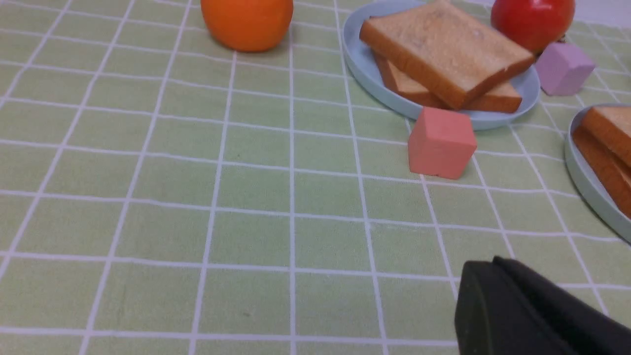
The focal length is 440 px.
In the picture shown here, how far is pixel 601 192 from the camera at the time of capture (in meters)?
0.32

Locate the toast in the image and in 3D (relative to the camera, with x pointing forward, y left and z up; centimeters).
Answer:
(608, 133), at (34.4, -22.3, 3.8)

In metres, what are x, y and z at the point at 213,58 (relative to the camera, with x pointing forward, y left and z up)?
(0.372, 0.087, 0.104)

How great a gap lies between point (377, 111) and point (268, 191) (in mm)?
131

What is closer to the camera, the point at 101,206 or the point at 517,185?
the point at 101,206

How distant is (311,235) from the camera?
268mm

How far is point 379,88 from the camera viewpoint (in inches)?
14.23

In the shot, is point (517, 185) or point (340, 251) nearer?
point (340, 251)

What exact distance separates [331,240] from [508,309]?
0.18m

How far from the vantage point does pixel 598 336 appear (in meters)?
0.08

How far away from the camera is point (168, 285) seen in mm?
229

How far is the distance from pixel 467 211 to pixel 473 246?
0.03 m

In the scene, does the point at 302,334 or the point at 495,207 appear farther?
the point at 495,207

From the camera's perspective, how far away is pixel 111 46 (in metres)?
0.36

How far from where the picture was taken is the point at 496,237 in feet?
0.97

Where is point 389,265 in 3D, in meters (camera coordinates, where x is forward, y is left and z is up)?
(0.264, -0.043, -0.049)

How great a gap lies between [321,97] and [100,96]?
0.16 meters

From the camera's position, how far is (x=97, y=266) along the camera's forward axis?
0.751 ft
